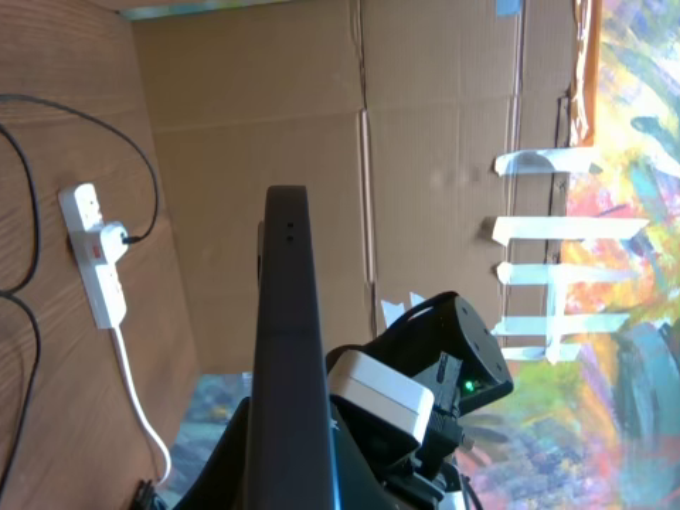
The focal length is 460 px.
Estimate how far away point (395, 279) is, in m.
1.061
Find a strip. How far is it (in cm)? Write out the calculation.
Location: (514, 227)
Endpoints: (493, 231), (638, 231)
Span in pixels = 638 - 493 = 145 px
Real span ~ 32.5 cm
Distance from the camera = focal length * real span / span in pixels = 460 * 32.5 / 145 = 103.1 cm
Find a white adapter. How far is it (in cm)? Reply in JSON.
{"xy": [97, 235], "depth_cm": 60.8}
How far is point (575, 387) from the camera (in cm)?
115.5
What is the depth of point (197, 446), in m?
1.258
